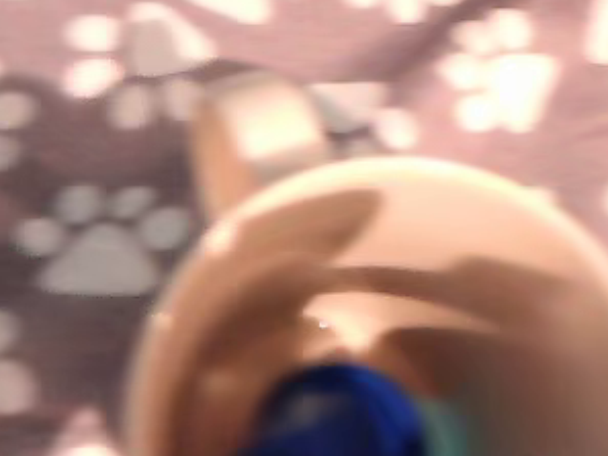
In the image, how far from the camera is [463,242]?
0.155 meters

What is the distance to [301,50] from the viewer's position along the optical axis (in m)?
0.232

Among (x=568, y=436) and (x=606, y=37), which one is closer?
(x=568, y=436)

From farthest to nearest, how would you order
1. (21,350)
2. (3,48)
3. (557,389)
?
(3,48) > (21,350) > (557,389)

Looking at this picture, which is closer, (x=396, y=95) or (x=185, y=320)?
(x=185, y=320)

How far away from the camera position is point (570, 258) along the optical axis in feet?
0.472

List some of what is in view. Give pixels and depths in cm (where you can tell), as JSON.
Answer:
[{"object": "dark blue coffee capsule", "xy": [338, 446]}, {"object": "cup", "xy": [594, 305], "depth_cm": 14.4}]

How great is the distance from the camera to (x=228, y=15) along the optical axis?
9.07 inches

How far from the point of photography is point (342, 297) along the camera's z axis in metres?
0.188

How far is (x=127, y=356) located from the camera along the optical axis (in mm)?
197

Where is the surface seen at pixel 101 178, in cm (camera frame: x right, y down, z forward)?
(-4.5, -1.1, 21.2)

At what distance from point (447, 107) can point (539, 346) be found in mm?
86

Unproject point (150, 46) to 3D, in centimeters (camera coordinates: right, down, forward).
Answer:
(-3.6, -4.3, 22.4)

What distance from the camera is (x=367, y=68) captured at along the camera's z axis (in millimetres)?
233

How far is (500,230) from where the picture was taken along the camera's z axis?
0.488ft

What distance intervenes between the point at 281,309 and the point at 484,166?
71 millimetres

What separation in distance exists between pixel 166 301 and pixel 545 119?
0.135m
